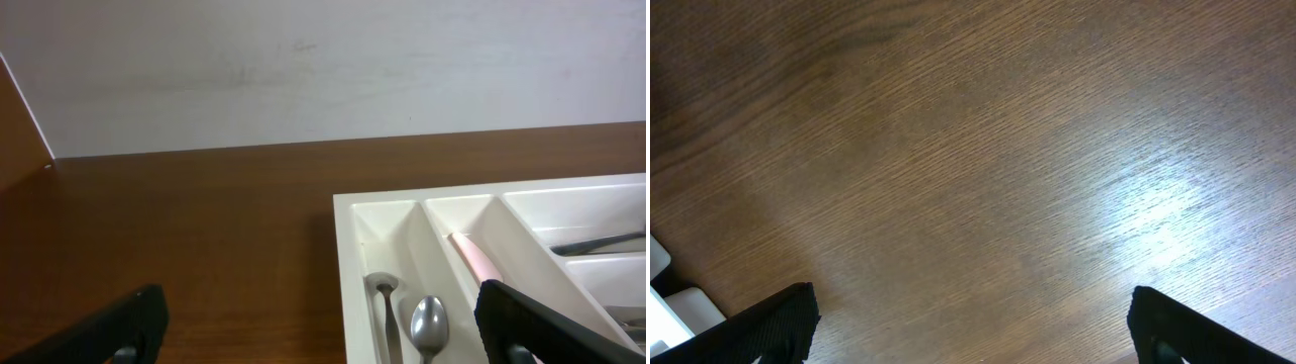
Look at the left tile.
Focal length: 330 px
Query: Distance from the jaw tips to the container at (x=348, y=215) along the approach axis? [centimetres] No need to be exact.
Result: Estimated 21 cm.
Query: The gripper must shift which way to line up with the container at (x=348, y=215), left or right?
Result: My answer: right.
